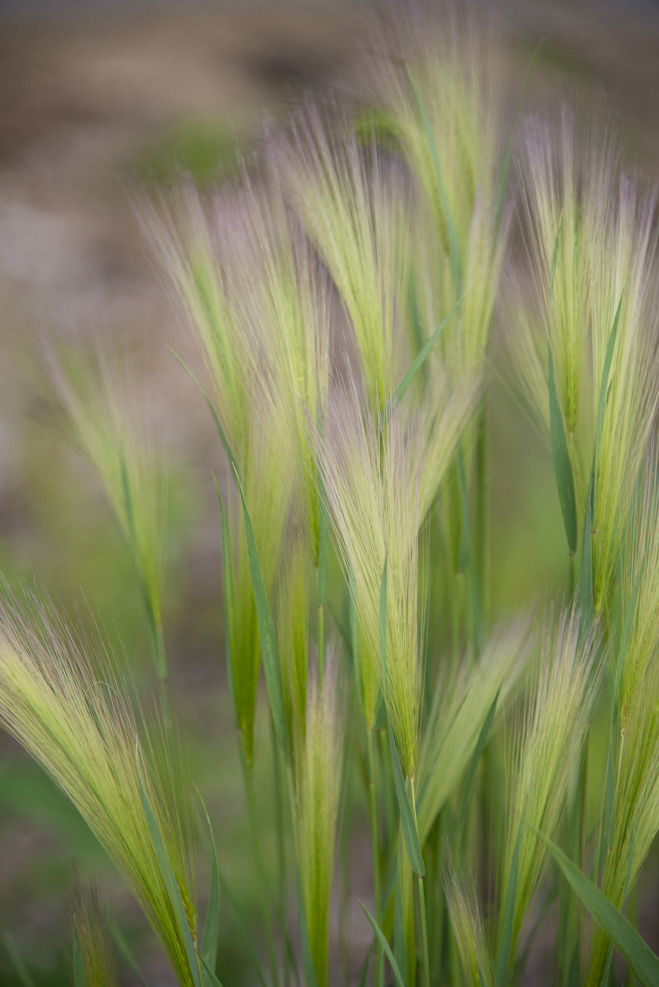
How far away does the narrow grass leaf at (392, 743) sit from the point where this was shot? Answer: Approx. 194 mm
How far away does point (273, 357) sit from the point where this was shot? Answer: Approx. 211 mm
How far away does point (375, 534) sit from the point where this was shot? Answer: Approx. 189 mm
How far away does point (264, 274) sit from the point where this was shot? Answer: Approx. 218 mm
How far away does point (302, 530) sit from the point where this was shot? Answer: Approx. 215 mm
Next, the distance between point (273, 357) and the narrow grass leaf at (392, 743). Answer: Approx. 95 mm
